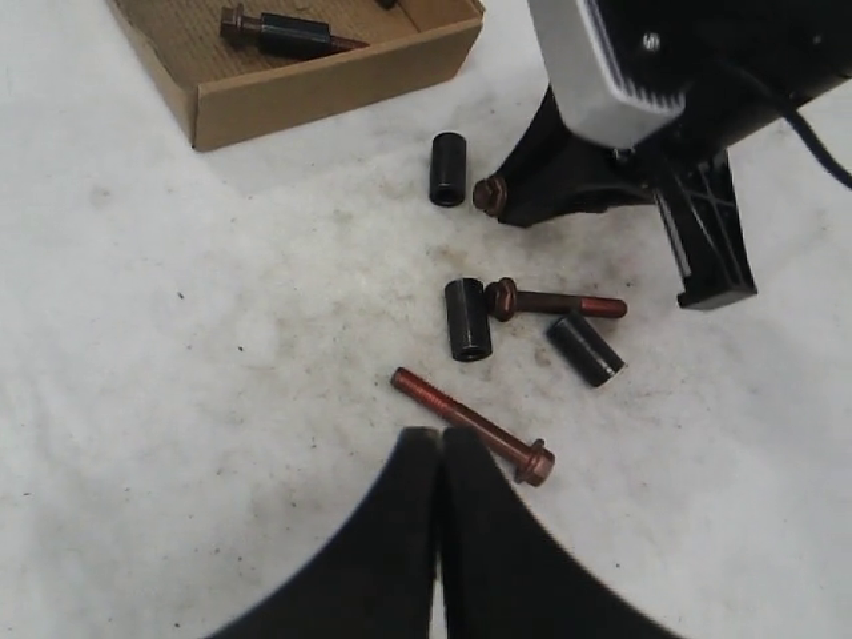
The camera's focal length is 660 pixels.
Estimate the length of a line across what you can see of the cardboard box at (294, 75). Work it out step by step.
Physical size ≈ 15.3 cm
Endpoints: (152, 75), (453, 75)
Size in pixels = 453 - 152 = 301 px
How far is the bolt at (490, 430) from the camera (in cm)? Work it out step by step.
Physical size ≈ 6.4 cm
Endpoints: (420, 377), (548, 474)
Size in pixels = √((548 - 420)² + (474 - 377)²) = 161 px
Depth = focal length · physical size / size in pixels = 660 · 6.4 / 161 = 26.2 cm
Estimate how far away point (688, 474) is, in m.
0.29
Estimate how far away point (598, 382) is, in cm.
29.1
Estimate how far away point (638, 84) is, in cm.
19.7
